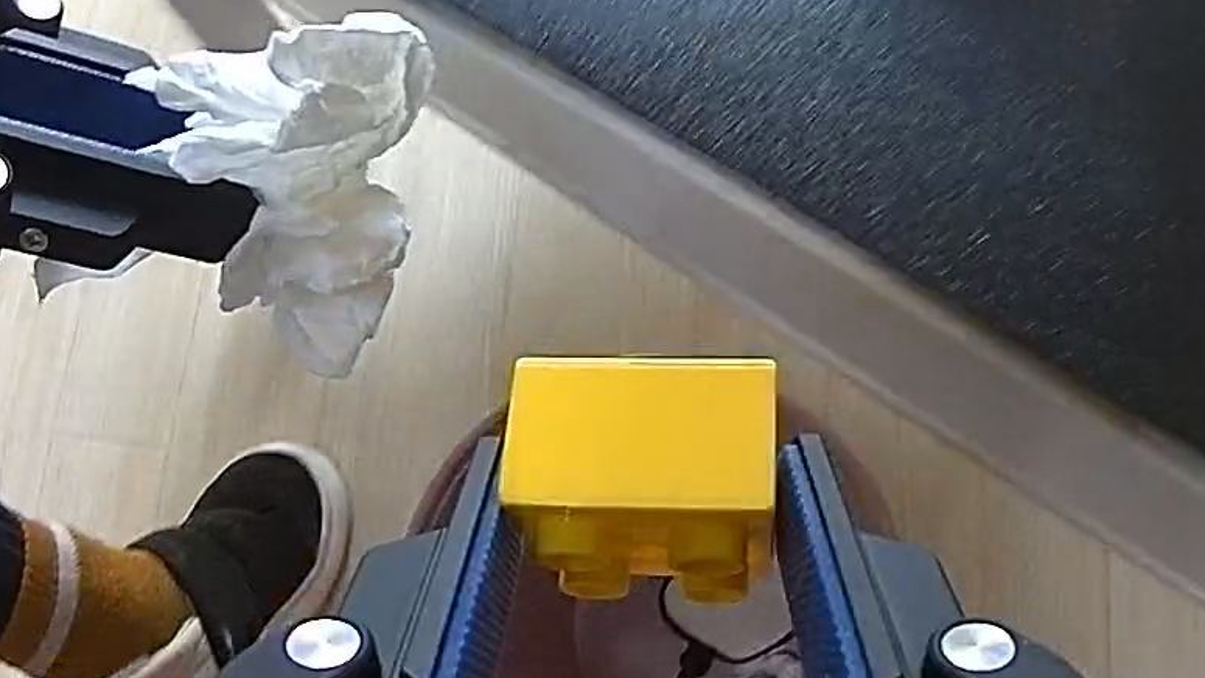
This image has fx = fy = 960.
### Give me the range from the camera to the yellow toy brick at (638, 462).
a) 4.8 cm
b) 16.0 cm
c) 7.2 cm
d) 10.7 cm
d

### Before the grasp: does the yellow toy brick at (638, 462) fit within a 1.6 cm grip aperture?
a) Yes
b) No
b

